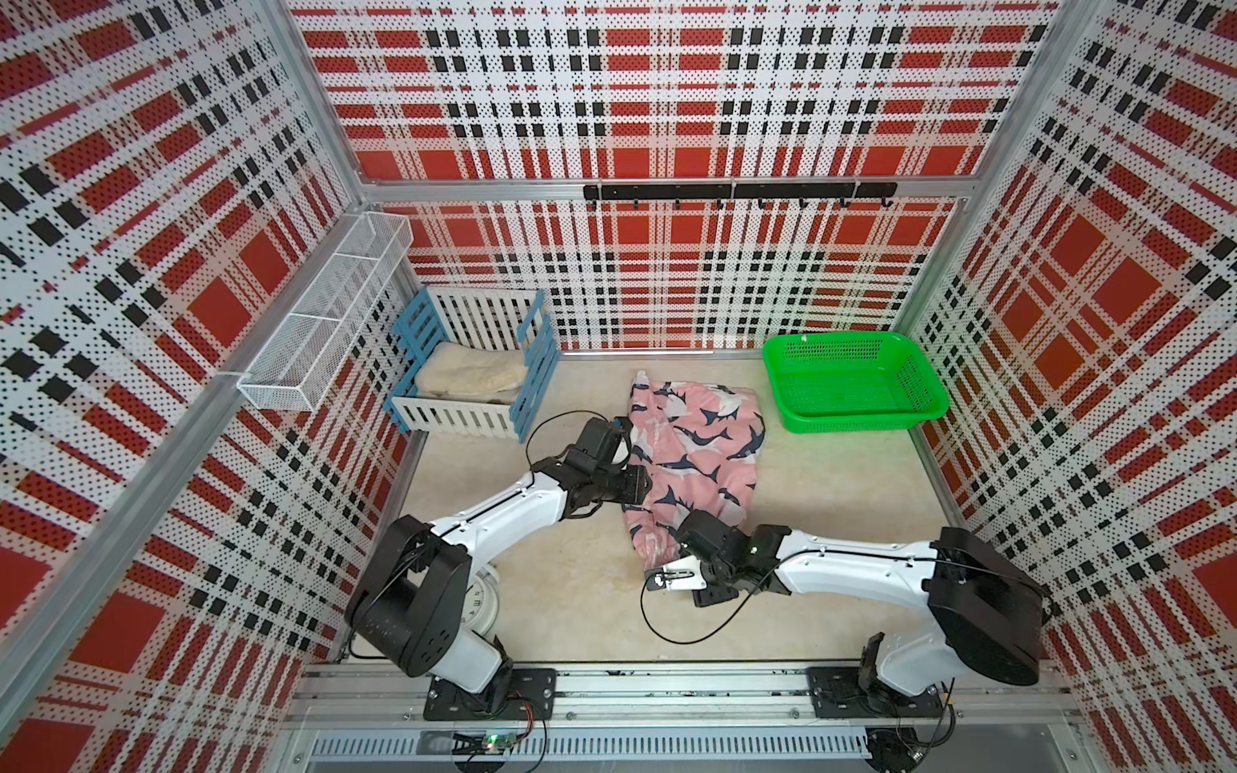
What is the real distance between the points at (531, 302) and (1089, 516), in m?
1.090
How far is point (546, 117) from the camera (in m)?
0.832
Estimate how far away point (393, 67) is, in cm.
77.2
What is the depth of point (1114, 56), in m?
0.671
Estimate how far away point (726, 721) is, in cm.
73.2
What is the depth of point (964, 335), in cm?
98.4
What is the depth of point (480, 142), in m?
0.860
